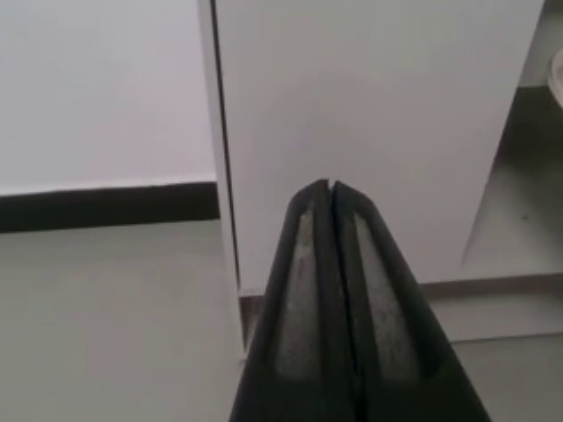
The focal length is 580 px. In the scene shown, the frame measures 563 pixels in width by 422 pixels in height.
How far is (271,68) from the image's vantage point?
331mm

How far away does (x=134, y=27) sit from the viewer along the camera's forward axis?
515mm

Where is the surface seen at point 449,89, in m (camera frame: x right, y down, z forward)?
(0.103, -0.074, 0.355)

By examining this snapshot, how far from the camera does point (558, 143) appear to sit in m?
0.590

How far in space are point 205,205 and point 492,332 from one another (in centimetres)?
32.8

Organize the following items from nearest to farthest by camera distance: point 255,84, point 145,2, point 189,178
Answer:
1. point 255,84
2. point 145,2
3. point 189,178

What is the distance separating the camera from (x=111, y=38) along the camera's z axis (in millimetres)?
520

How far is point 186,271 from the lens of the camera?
612 millimetres

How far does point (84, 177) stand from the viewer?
1.998 feet

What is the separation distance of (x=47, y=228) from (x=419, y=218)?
41.6 centimetres

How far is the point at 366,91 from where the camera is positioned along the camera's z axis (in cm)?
34.9

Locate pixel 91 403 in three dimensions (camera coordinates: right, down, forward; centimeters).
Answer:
(-17.3, 17.4, 52.0)

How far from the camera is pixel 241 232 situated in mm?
417

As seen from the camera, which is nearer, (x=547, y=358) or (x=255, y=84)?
(x=255, y=84)

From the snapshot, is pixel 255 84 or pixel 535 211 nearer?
pixel 255 84

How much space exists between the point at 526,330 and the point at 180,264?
0.359 metres

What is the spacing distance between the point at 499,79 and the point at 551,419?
0.333m

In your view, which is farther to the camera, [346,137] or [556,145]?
[556,145]

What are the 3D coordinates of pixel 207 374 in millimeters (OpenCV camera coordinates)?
(-70, 153, 537)

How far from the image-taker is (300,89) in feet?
1.122

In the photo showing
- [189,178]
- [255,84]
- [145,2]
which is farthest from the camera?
[189,178]

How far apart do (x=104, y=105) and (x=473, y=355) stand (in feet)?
1.417

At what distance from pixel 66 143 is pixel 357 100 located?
1.141 feet
